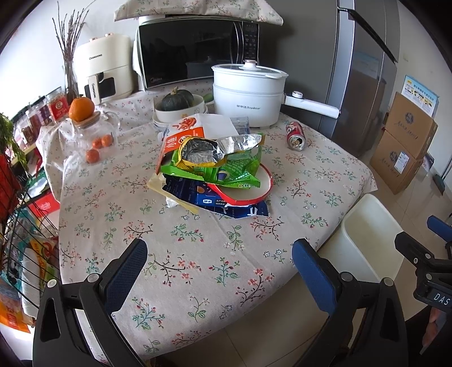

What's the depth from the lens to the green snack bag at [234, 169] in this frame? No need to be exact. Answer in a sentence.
The green snack bag at [234, 169] sits about 0.25 metres away.
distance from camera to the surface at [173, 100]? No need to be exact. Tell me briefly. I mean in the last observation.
Around 0.43 metres.
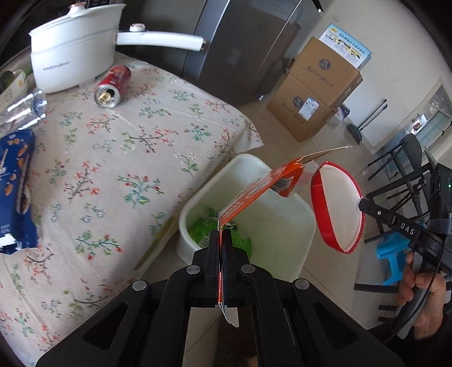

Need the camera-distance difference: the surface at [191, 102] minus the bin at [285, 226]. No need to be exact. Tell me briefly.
Close to -0.09 metres.
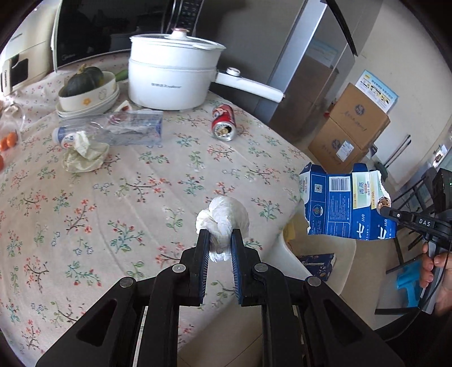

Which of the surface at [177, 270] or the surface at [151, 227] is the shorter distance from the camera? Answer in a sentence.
The surface at [177, 270] is the nearer one.
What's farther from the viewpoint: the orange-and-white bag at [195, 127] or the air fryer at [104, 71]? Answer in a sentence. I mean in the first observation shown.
The air fryer is farther.
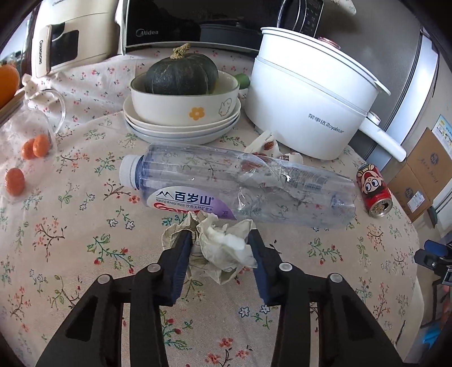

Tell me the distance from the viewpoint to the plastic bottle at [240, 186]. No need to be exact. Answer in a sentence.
That's 0.13 metres.
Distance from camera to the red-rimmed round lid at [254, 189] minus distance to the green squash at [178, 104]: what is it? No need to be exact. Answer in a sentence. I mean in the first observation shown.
I'd say -0.17 metres.
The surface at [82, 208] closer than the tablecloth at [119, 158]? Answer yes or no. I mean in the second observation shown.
yes
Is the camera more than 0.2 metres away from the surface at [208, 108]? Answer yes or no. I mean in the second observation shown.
yes
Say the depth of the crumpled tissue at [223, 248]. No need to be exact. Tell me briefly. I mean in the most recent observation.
Roughly 0.10 metres.
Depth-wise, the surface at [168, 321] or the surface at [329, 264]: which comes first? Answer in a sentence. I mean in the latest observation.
It looks like the surface at [168, 321] is nearer.
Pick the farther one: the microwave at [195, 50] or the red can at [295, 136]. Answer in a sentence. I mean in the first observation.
My answer is the microwave.
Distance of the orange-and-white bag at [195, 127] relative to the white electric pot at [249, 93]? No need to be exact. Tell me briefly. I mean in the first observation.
Looks like 0.21 metres.
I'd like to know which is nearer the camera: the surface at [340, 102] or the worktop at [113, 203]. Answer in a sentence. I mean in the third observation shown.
It looks like the worktop at [113, 203] is nearer.
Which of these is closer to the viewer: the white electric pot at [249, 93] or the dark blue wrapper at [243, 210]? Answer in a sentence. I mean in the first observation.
The dark blue wrapper is closest.
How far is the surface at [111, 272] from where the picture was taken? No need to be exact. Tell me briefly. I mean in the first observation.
Close to 0.07 metres.
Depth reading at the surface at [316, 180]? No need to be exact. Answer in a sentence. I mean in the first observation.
I'd estimate 0.34 metres.
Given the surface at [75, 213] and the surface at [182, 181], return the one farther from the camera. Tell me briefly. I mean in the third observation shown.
the surface at [182, 181]
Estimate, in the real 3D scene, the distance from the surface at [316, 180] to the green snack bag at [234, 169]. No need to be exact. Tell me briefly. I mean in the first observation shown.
~0.21 metres
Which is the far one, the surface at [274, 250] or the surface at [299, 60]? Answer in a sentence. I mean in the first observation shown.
That would be the surface at [299, 60].
